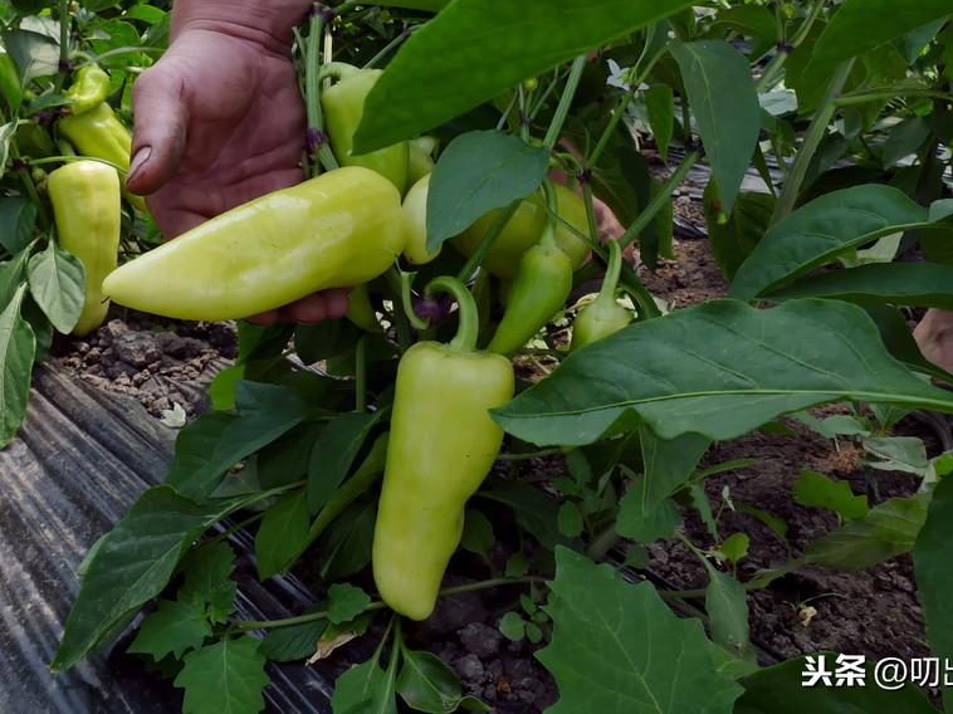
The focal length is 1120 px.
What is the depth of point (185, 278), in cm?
47.6
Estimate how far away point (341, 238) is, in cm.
50.7
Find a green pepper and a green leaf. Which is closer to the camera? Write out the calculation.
Green pepper: at (435, 458), depth ≈ 51.1 cm
Green leaf: at (721, 373), depth ≈ 38.4 cm
Depths: 38.4 < 51.1
Closer to the camera: green leaf
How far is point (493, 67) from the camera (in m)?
0.308
